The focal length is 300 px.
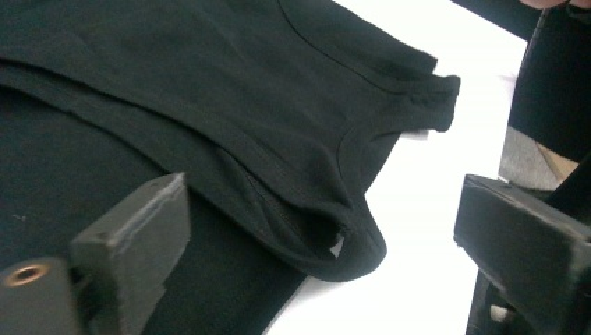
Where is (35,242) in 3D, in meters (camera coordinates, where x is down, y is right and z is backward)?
(0.033, -0.114, -0.132)

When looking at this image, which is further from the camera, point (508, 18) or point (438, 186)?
point (508, 18)

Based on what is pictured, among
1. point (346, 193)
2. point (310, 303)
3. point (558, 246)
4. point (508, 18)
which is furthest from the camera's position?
point (508, 18)

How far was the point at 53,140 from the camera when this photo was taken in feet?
0.531

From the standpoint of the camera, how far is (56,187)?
0.485 ft

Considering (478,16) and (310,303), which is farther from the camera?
(478,16)

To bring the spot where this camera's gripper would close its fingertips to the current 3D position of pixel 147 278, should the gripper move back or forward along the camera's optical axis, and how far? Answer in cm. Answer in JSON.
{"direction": "back", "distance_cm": 4.5}

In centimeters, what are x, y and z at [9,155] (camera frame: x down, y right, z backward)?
(-0.6, -14.4, -15.1)

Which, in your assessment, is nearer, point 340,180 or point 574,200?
point 340,180

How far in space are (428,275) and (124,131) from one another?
0.197m

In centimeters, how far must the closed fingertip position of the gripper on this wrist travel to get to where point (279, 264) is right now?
6.1

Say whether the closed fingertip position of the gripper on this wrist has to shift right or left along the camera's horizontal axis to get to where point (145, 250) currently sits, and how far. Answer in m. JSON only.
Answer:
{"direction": "left", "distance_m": 0.043}

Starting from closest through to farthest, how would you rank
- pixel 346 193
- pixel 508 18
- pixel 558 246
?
pixel 558 246 < pixel 346 193 < pixel 508 18

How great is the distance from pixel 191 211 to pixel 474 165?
0.734 feet

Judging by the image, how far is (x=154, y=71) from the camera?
21.0cm

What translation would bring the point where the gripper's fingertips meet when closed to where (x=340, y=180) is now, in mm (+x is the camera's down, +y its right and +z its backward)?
(1, 19, -76)

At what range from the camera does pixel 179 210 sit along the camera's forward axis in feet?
0.276

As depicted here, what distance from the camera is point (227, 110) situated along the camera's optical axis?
209 mm

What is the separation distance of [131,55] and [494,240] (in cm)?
23.7

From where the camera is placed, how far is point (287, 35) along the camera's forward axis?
28.5 centimetres

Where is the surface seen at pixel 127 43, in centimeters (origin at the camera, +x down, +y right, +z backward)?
(-9.0, -12.3, -21.9)

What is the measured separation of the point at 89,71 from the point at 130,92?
0.095ft

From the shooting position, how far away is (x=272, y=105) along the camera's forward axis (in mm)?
225

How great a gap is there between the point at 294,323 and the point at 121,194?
10.7 centimetres

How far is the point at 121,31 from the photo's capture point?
0.225m

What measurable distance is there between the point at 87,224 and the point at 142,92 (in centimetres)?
9.2

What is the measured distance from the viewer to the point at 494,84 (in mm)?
347
